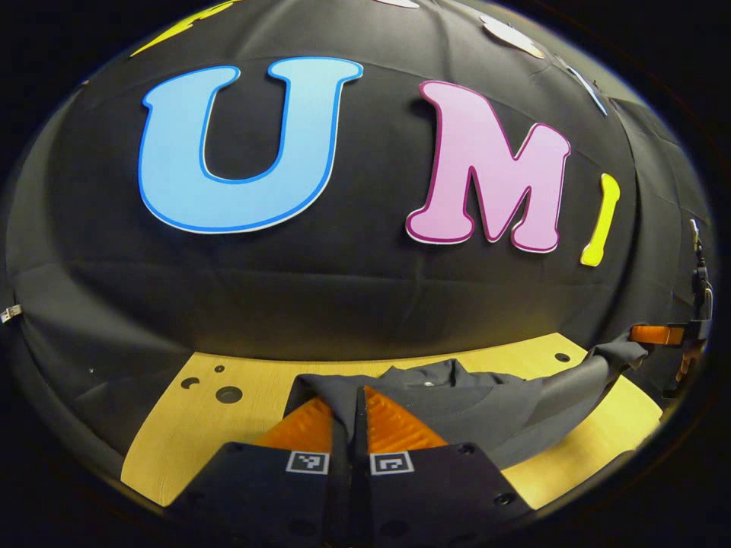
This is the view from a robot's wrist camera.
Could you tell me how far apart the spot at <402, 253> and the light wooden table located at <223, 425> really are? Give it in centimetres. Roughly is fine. 45 centimetres
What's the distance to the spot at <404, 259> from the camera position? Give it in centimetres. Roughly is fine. 37 centimetres
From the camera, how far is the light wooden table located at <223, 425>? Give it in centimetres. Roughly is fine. 29 centimetres
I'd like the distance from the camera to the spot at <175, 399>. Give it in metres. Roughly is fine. 0.30 metres
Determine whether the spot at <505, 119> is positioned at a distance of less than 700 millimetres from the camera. yes
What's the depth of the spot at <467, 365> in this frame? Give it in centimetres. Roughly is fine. 52 centimetres
